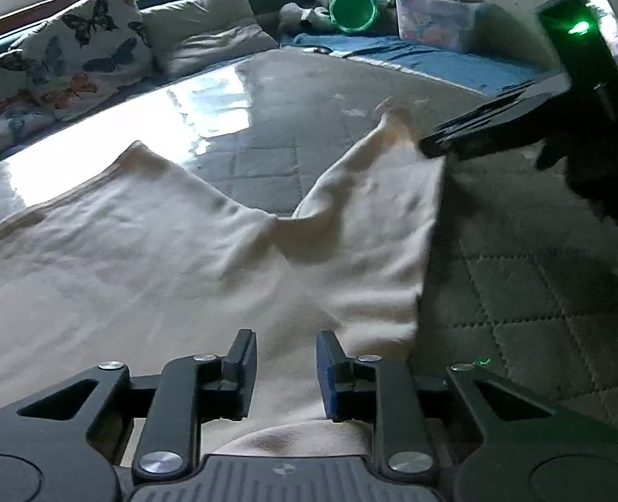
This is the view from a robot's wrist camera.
Prompt: depth from camera for the spot at pixel 486,193
[mm] Roughly is fine. Tell me briefly.
Response: About 330 mm from the camera.

Prompt: depth from camera for the cream garment at 100,268
[mm] Roughly is fine. Tell me briefly.
Response: About 270 mm from the camera.

Prompt: depth from camera for the sleeve at 375,182
[mm] Roughly is fine. Tell me briefly.
Response: About 325 mm from the camera.

Prompt: depth from camera for the spot at pixel 586,278
[mm] Roughly is fine. Tell me briefly.
Response: About 252 mm from the camera.

Prompt: depth from camera for the spot at pixel 204,262
[mm] Roughly is fine. Tell me briefly.
Response: About 266 mm from the camera.

